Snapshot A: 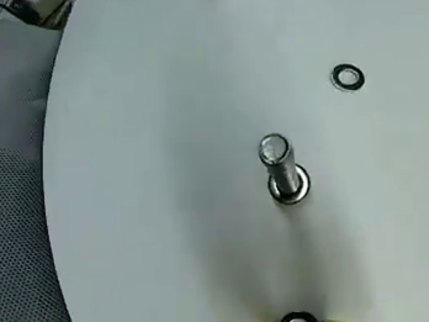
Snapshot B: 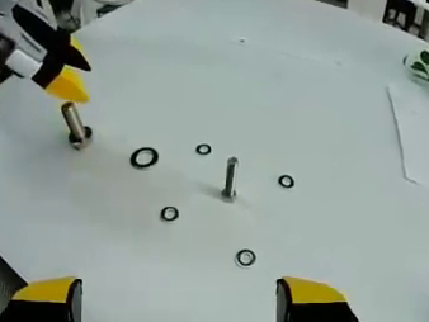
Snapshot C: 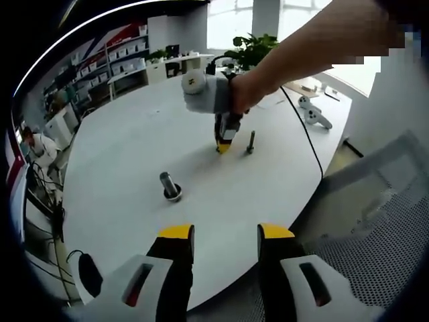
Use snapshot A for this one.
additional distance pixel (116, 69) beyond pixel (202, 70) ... 3.5 cm
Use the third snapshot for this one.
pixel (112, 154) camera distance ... 35.8 cm
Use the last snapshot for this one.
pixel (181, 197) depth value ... 27.1 cm
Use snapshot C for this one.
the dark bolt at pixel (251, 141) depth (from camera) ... 34.3 cm
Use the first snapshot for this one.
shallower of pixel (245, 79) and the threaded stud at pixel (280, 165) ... The threaded stud at pixel (280, 165)
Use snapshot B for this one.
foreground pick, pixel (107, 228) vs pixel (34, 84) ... Pixel (107, 228)
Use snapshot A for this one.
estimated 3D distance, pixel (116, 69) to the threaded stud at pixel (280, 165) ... 18.4 cm
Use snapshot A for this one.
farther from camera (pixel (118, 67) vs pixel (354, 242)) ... Pixel (118, 67)
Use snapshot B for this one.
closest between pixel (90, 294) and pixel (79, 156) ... Pixel (90, 294)
